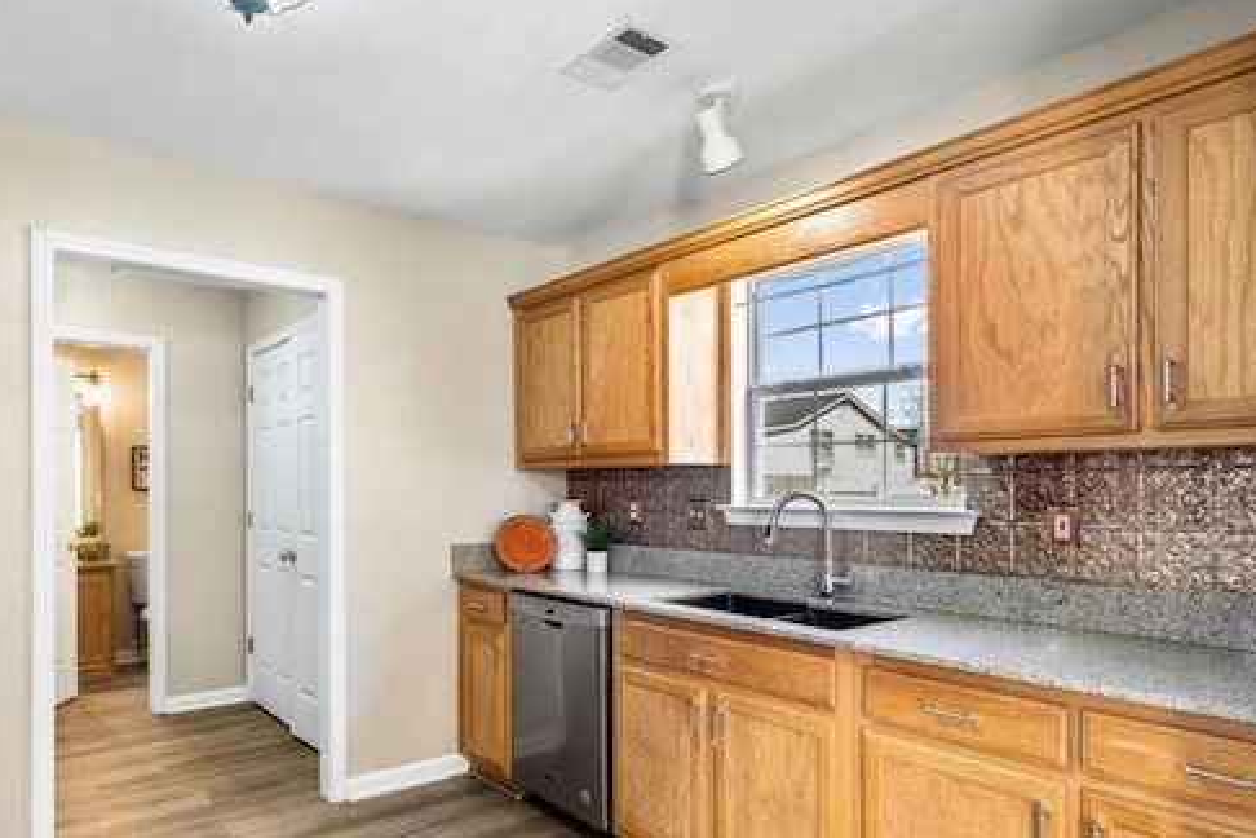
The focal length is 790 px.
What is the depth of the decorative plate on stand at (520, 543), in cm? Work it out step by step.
Edge pixels: (491, 543), (556, 543)
Actual span ≈ 30.2 cm
Apparent span = 556 - 491 = 65 px
Distance from the camera = focal length * actual span / apparent span = 790 * 30.2 / 65 = 367.0 cm
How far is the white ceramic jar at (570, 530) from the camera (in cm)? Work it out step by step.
Edge pixels: (566, 498), (571, 571)
Actual span ≈ 34.1 cm
Apparent span = sqrt((571 - 566)^2 + (571 - 498)^2) = 73 px
Distance from the camera = focal length * actual span / apparent span = 790 * 34.1 / 73 = 369.0 cm
